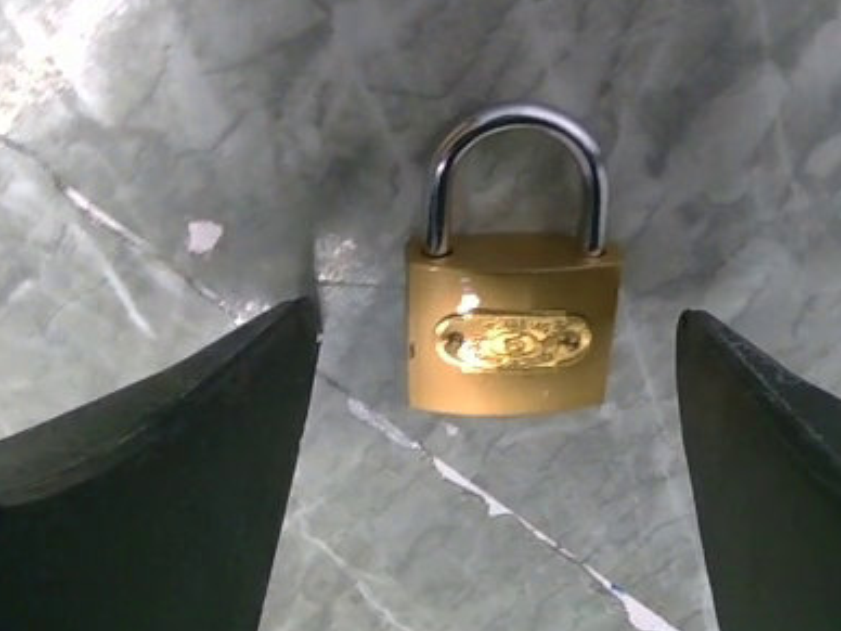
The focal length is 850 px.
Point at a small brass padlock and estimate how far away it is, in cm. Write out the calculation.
Pixel: (510, 311)
Edge pixels: (514, 105), (514, 415)
Span in the image = 415 − 105 = 310 px
Actual span ≈ 5.5 cm
Distance from the camera = focal length × actual span / span in the image = 850 × 5.5 / 310 = 15.1 cm
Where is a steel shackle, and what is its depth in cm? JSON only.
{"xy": [510, 116], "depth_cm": 13.9}
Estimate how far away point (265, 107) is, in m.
0.134
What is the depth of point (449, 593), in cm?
19.2
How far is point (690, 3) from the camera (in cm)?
13.4
